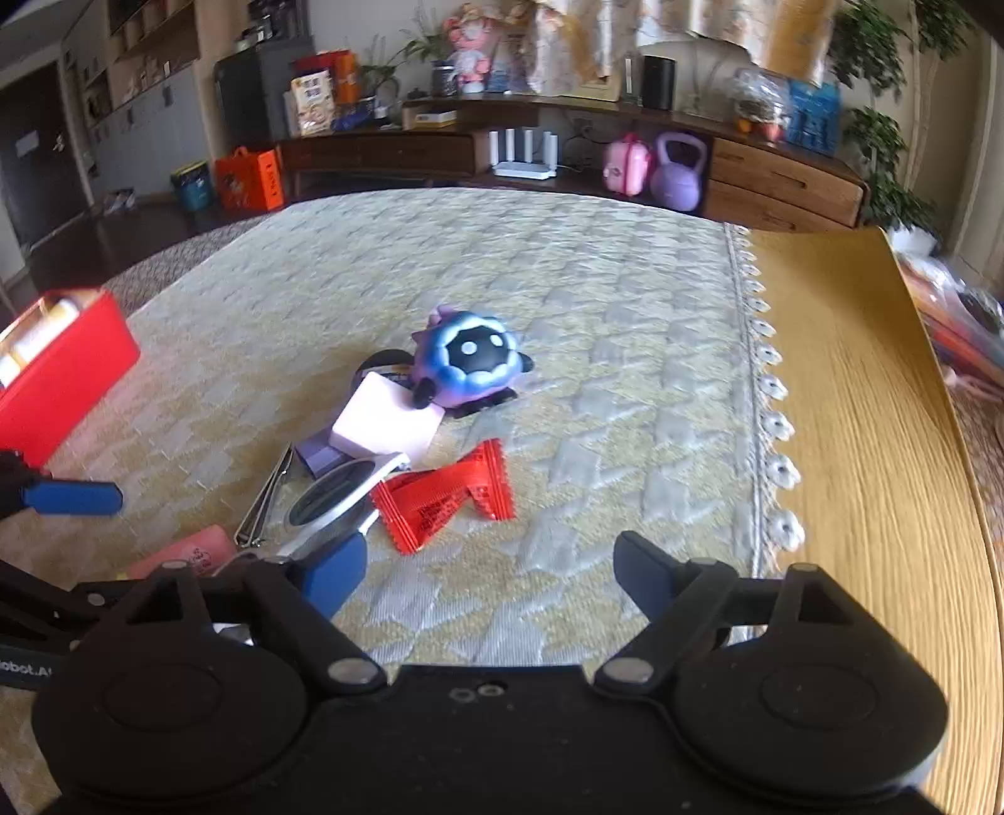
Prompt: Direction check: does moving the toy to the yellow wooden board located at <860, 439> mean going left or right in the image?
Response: right

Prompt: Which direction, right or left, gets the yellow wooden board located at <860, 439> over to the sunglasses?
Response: left

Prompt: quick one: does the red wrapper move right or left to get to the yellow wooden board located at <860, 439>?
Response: right

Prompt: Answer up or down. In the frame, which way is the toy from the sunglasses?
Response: up

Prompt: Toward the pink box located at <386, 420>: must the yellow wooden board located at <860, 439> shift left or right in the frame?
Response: left

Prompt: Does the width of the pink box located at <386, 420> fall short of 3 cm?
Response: no

